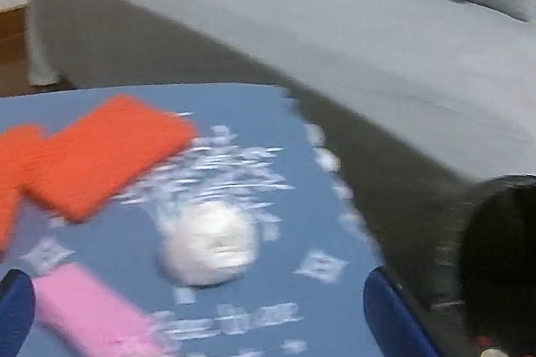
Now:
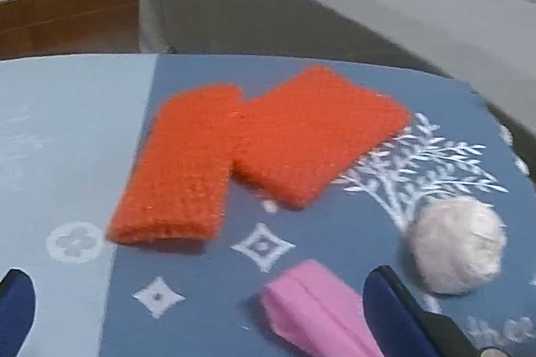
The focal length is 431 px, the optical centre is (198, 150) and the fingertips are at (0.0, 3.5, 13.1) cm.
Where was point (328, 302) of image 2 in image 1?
[75, 294]
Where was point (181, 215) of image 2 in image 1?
out of view
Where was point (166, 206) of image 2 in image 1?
out of view
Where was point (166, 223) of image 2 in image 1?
out of view
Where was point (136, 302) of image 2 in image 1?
out of view
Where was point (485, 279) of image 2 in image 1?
[229, 271]
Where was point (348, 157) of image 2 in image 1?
[127, 175]
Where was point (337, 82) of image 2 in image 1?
[132, 109]
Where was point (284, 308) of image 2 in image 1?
[46, 300]
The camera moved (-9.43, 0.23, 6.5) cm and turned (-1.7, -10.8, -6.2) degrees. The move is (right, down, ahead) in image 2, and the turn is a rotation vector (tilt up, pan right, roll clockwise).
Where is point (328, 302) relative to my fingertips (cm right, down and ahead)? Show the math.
In image 1: (75, 294)
Lens distortion: too large to triangulate
Estimated depth ≈ 18.1 cm
Right of the camera ≈ 5.9 cm
Down from the camera ≈ 6.9 cm
Offset = (right, down, depth) - fingertips = (5.9, 6.9, 18.1) - (0.0, 3.5, 13.1) = (5.9, 3.4, 5.0) cm
Between the fingers? no
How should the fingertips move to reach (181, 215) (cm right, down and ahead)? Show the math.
In image 1: out of view, so can't triangulate
Estimated depth ≈ 21.6 cm
Right of the camera = (x - centre x) · depth / focal length = (181 - 198) · 21.6 / 431 = -0.9 cm
Down from the camera = (y - centre y) · depth / focal length = (215 - 150) · 21.6 / 431 = 3.3 cm
Offset = (right, down, depth) - fingertips = (-0.9, 3.3, 21.6) - (0.0, 3.5, 13.1) = (-0.9, -0.2, 8.5) cm
Between the fingers? no
